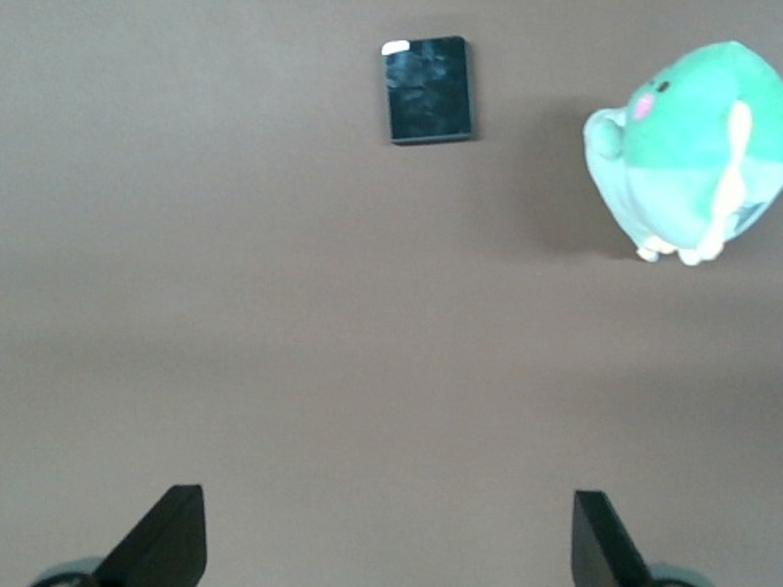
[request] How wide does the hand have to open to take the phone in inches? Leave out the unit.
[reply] 2.9
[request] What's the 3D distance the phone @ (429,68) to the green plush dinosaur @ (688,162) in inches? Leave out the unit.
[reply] 9.8
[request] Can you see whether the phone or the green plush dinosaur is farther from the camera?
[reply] phone
